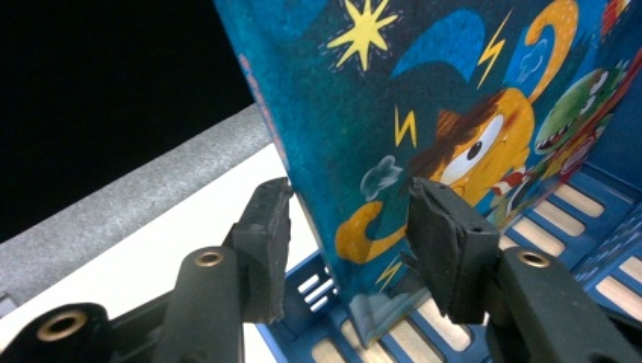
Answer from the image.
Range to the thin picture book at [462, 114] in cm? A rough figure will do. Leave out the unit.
9

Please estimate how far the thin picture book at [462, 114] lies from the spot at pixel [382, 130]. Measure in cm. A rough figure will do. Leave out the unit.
3

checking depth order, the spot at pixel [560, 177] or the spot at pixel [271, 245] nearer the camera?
spot at pixel [271, 245]

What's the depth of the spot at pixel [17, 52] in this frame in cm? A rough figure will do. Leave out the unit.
75

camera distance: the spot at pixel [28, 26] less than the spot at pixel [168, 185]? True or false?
true

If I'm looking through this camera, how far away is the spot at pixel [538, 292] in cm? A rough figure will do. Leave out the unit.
6

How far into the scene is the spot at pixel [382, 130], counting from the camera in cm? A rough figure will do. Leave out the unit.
8

